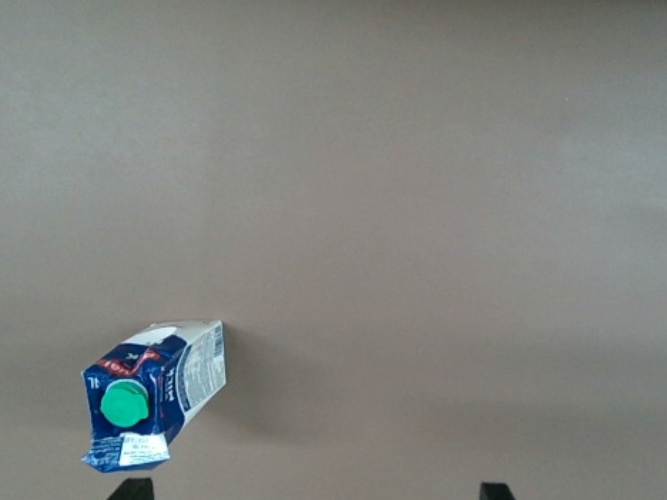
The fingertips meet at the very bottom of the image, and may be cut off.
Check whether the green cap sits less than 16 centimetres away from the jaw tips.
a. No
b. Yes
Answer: a
